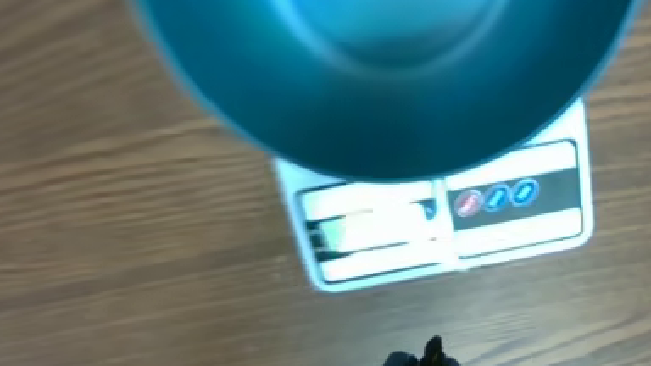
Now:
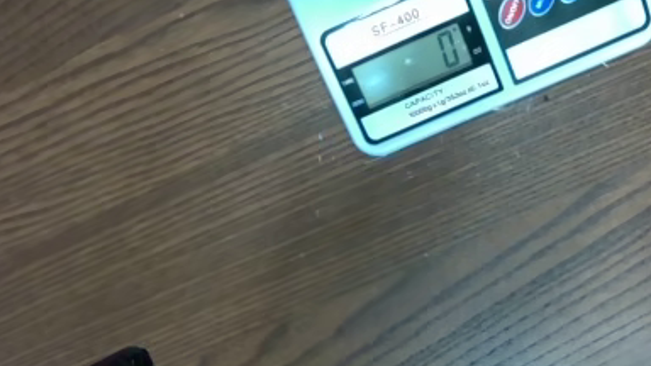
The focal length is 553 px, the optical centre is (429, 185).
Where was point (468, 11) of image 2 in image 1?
[431, 197]
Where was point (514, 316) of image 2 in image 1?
out of view
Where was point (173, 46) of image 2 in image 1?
[162, 157]
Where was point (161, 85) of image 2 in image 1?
[145, 188]
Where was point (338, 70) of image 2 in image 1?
[307, 221]
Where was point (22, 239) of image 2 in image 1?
out of view
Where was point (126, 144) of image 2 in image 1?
[103, 231]
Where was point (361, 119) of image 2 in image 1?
[320, 263]
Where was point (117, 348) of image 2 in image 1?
out of view
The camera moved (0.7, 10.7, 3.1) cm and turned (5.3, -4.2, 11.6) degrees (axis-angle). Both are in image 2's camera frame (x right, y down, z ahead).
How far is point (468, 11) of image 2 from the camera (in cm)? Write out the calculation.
Match in image 1: (431, 197)
Lens distortion: small
Without the rotation = (431, 197) rotated by (-5.3, 4.2, -11.6) degrees = (479, 243)
Parallax in y = 243 − 11 = 232 px
Pixels from centre = 243 − 185 = 58 px
Depth = (focal length × move down − pixels from centre × move ahead) ÷ parallax = (553 × 10.7 − 58 × 3.1) ÷ 232 = (5917.1 − 179.8) ÷ 232 = 5737.3 ÷ 232 = 24.7 cm
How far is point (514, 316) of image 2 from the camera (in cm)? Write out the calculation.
Match in image 1: out of view, so can't triangulate
Depth ≈ 28.9 cm
